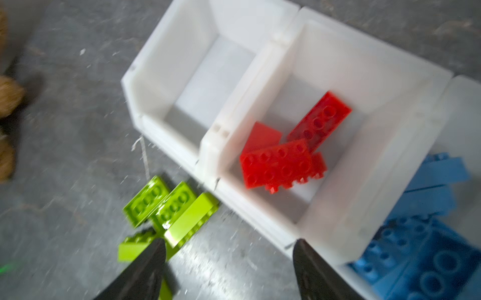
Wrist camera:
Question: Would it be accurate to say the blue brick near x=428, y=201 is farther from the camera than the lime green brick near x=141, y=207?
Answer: No

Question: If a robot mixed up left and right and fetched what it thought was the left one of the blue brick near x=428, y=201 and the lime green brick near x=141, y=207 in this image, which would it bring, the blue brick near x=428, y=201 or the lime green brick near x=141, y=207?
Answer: The blue brick

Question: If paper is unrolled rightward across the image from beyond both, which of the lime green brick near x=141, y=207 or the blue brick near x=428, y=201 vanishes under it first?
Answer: The lime green brick

